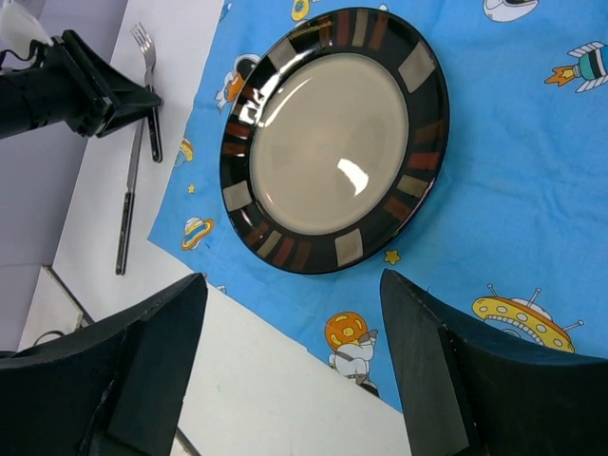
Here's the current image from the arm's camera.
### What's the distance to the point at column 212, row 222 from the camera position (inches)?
The depth is 16.3 in.

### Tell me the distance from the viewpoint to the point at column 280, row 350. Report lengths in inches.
13.3 in from the camera.

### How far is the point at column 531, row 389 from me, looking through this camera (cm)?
Around 5.0 cm.

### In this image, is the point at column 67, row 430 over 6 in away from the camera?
no

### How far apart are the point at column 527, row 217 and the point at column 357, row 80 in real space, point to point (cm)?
That's roughly 16.9 cm.

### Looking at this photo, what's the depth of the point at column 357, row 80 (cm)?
Roughly 31.1 cm from the viewpoint.

